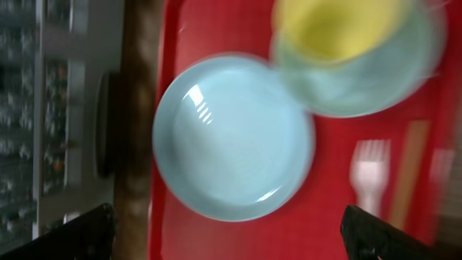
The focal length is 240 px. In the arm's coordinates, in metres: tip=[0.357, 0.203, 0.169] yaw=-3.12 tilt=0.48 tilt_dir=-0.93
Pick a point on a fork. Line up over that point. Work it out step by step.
Fork: pixel (371, 155)
Where the gripper would land: (274, 153)
Offset right in the image ≈ 0.096 m
Offset up in the image ≈ 0.003 m
Image right, in the arm's axes = (cos(yaw), sin(yaw)) = (cos(-3.12), sin(-3.12)) = (-1.000, -0.022)
Image up, in the arm's axes = (-sin(yaw), cos(yaw)) = (0.022, -1.000)
Move = offset right × image right + offset up × image up = 0.096 × (-1.000, -0.022) + 0.003 × (0.022, -1.000) = (-0.096, -0.005) m
Goal = tip + move = (0.357, 0.203) + (-0.096, -0.005) = (0.261, 0.198) m
Distance to move = √((-0.096)² + (-0.005)²) = 0.096 m
Lined up before moving (within 0.02 m)? 0.096 ≥ 0.02, so no
